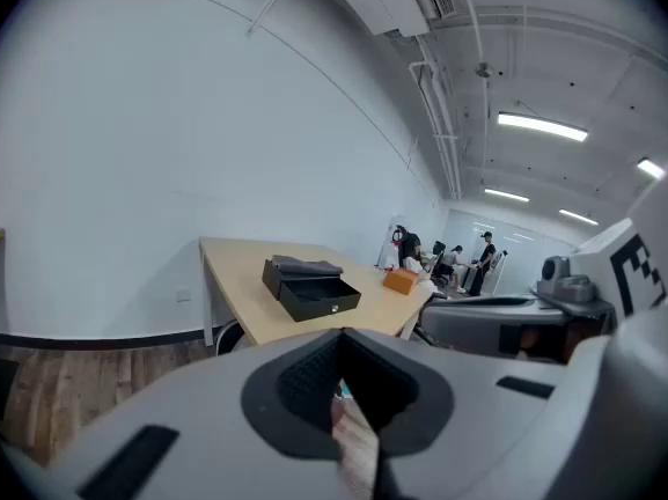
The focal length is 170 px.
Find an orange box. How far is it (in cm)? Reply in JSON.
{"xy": [401, 281], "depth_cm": 81.2}
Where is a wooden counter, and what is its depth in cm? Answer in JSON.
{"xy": [239, 279], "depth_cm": 54.0}
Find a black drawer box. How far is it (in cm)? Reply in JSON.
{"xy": [309, 286], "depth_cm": 57.7}
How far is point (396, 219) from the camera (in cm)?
248.5
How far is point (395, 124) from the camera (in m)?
1.888
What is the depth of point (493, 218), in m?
3.672
